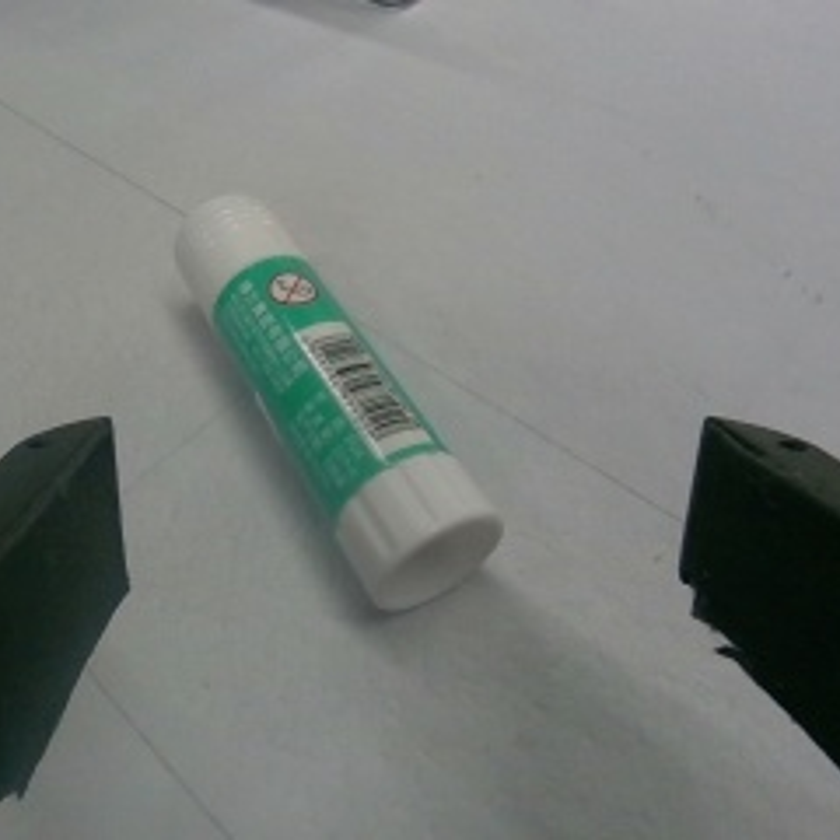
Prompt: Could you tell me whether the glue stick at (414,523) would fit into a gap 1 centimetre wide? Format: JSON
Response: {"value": false}

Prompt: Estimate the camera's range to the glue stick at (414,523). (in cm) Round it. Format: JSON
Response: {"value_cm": 12}

